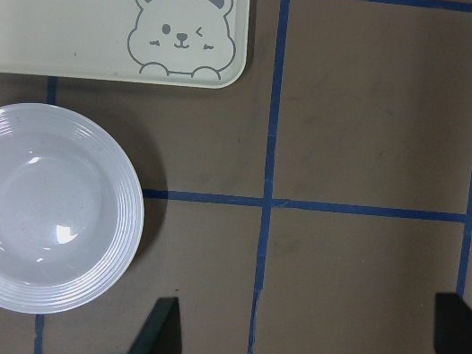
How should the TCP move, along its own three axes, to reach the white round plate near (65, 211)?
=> Left: 0.243 m, then down: 0.040 m, then forward: 0.298 m.
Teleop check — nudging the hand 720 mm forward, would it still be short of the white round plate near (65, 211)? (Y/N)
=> N.
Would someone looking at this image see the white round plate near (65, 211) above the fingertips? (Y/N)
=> Y.
